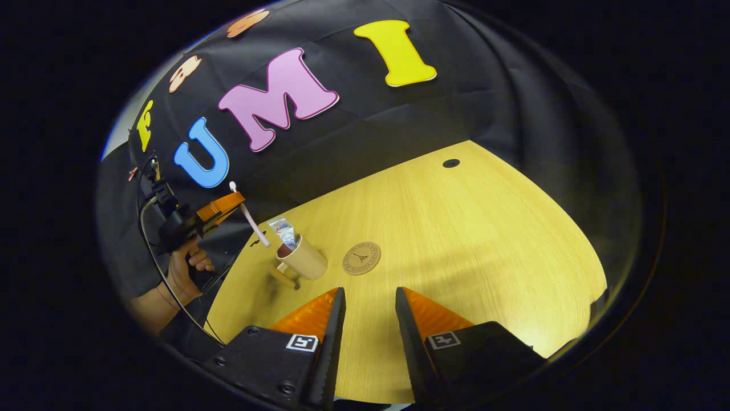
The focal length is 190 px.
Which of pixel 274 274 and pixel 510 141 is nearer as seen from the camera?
pixel 274 274

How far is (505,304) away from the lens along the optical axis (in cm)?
15.8

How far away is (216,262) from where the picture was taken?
0.904 m

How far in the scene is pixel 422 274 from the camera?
272mm

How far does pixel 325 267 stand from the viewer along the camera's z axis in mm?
390

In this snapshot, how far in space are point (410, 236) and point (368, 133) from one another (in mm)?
420

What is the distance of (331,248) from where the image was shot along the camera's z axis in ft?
1.481

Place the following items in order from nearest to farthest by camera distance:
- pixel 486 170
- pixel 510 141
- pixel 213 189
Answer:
pixel 486 170
pixel 510 141
pixel 213 189

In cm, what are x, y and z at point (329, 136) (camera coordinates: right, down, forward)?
(-12.2, -28.6, 57.1)

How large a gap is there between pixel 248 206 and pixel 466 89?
42.21 inches

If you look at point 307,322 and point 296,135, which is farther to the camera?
point 296,135

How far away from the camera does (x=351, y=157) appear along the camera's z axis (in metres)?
0.639

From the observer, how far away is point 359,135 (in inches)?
22.63

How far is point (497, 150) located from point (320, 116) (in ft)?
2.128

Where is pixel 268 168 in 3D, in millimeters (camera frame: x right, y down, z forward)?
(-384, -190, 638)

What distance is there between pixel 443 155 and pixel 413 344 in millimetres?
623

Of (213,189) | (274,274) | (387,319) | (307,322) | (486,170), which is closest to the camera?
(307,322)

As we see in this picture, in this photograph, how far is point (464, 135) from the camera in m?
0.557

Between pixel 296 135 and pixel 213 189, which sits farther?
pixel 213 189

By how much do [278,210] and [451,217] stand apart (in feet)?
2.503

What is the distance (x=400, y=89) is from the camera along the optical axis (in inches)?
17.82

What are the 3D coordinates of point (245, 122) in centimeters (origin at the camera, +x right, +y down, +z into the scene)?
(-42.6, -35.6, 47.7)

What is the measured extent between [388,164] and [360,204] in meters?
0.227
